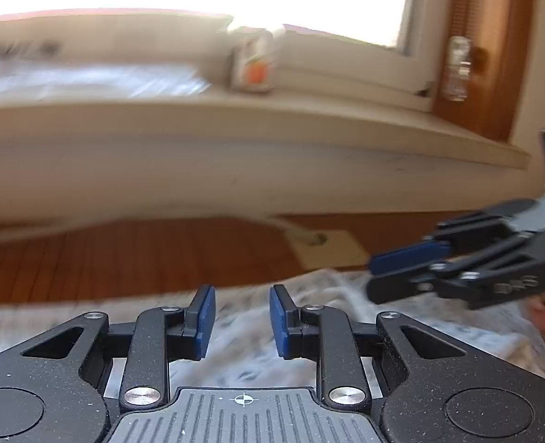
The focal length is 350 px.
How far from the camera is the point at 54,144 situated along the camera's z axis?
0.216 meters

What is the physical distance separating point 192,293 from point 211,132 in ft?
0.362

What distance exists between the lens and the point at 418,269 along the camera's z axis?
19.7 cm

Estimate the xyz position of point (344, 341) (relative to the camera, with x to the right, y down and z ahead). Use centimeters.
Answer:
(1.8, 3.0, 8.1)

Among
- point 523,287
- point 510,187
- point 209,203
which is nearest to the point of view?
point 523,287

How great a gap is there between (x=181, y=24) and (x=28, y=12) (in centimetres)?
16.1

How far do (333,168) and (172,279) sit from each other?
189mm

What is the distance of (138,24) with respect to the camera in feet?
0.927

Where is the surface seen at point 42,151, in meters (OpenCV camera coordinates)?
(-0.171, -0.052, 0.215)

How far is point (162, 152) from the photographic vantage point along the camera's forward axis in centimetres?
26.1

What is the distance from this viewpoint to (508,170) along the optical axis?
0.459 metres

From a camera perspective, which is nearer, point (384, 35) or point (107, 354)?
point (107, 354)

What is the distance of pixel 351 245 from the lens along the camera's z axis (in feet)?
1.026

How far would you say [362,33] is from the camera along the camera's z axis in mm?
403

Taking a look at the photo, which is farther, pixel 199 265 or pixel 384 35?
pixel 384 35

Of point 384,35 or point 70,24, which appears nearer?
point 70,24

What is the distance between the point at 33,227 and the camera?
0.758 feet

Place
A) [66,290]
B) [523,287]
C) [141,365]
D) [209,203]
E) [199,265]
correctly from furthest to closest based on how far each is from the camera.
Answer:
[209,203]
[199,265]
[66,290]
[523,287]
[141,365]

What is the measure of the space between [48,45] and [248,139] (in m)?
0.223

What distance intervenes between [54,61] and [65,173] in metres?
0.110

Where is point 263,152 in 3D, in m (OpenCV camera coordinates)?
(-0.007, -0.059, 0.298)

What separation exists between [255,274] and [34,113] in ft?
0.626

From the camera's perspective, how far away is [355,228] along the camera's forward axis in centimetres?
34.3
